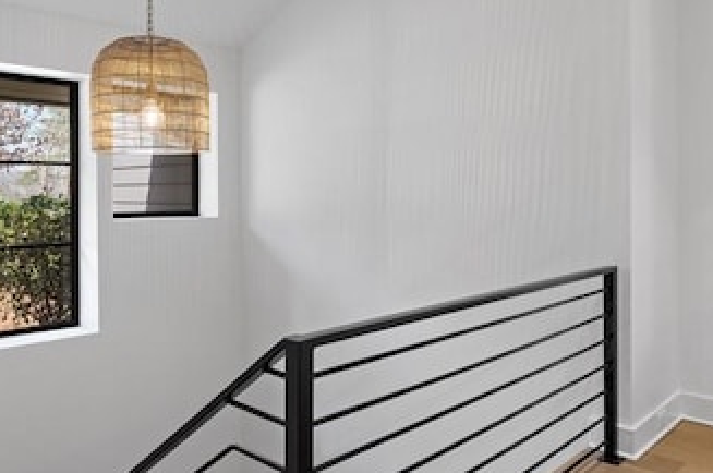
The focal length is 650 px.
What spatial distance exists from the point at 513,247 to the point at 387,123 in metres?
1.12

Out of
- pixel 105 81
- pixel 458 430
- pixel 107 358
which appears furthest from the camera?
pixel 107 358

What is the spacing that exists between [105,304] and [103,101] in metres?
2.29

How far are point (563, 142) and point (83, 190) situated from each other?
3091mm

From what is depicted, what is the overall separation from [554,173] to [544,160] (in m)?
0.09

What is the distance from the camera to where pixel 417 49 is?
3.63 metres

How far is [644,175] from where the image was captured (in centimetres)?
295

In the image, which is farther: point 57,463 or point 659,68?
point 57,463

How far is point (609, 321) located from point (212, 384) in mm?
3152

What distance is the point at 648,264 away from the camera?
119 inches

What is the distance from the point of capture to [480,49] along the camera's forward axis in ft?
10.9

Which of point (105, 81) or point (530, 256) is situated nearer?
point (105, 81)

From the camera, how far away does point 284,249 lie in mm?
4665

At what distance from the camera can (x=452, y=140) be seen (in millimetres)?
3498

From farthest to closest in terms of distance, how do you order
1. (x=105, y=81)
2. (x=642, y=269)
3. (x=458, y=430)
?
(x=458, y=430), (x=642, y=269), (x=105, y=81)

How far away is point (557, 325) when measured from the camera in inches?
122

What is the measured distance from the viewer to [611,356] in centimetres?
286

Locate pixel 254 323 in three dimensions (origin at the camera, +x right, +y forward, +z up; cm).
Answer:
(-78, 500, -65)

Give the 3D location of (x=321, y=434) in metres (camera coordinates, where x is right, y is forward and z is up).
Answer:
(-0.23, 4.50, -1.34)

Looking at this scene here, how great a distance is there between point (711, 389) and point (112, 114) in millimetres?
3094

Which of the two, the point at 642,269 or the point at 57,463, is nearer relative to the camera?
the point at 642,269

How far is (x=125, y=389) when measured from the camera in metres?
4.45

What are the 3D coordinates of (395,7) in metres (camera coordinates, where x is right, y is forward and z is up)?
(0.24, 3.75, 1.36)
